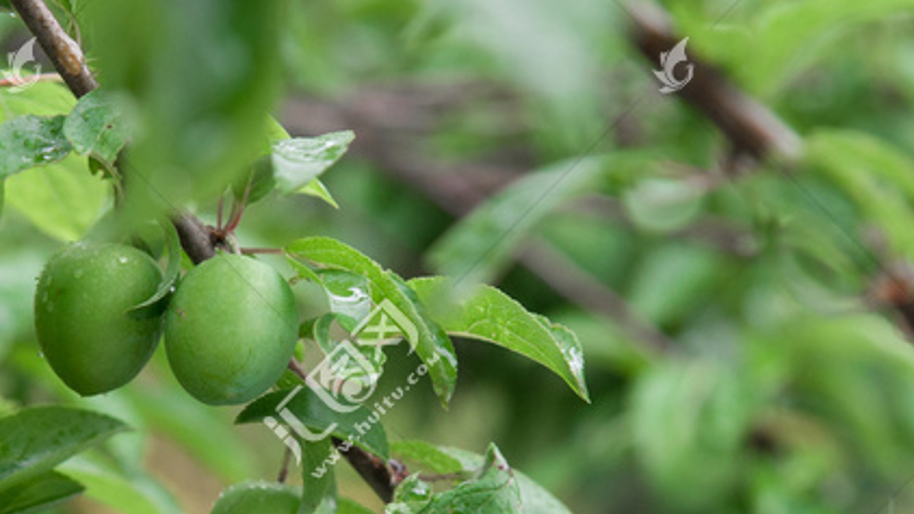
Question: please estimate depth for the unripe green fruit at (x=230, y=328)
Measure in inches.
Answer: 13.3 in

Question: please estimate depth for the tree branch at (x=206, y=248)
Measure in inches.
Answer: 14.5 in

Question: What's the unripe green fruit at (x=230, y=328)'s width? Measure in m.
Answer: 0.026 m

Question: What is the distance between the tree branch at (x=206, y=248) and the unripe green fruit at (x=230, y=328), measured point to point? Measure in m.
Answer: 0.036 m

